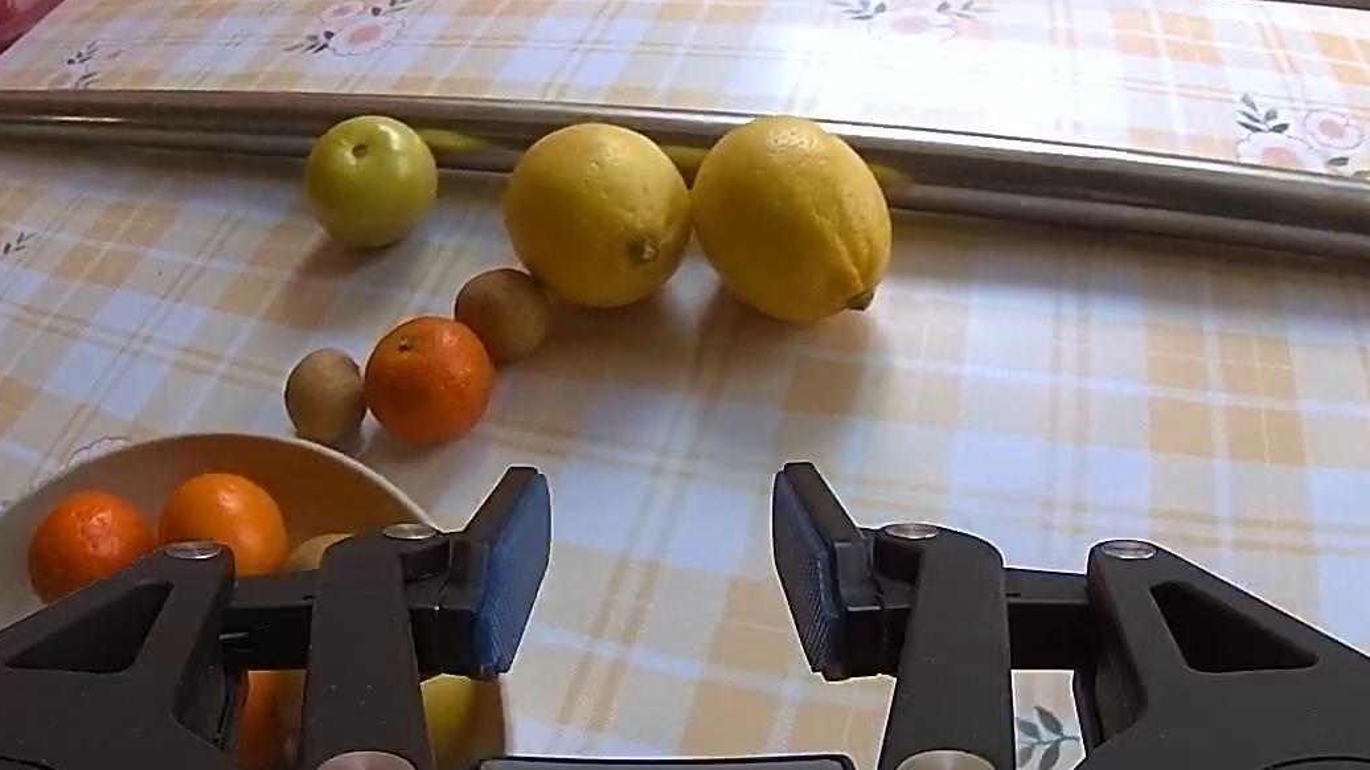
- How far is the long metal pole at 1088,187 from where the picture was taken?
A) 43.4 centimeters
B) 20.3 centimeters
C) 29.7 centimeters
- C
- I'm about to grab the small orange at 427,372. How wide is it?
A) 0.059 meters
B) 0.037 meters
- B
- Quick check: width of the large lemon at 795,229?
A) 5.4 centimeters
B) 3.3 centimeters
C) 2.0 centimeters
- A
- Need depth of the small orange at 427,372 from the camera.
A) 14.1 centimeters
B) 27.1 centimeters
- B
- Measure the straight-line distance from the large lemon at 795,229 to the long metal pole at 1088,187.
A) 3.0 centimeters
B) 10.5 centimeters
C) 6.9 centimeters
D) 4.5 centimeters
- B
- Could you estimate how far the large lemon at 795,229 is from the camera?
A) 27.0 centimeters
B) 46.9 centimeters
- A
